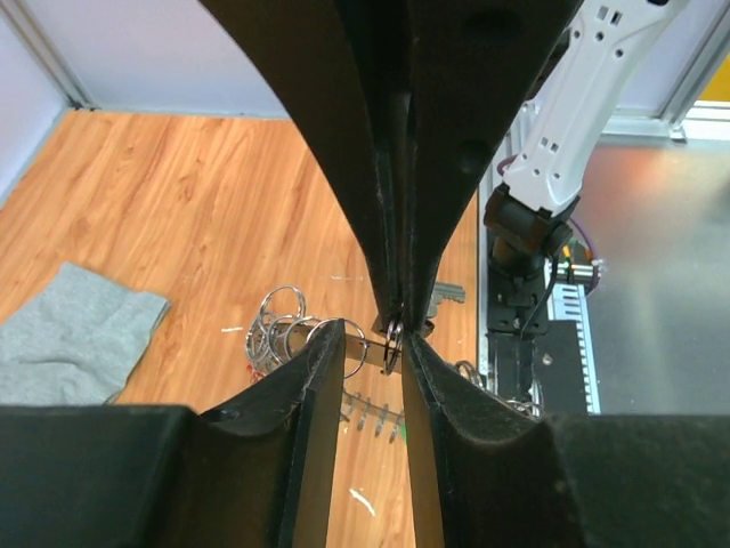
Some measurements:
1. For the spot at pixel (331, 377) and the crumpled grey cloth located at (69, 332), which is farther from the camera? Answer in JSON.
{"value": "crumpled grey cloth located at (69, 332)"}
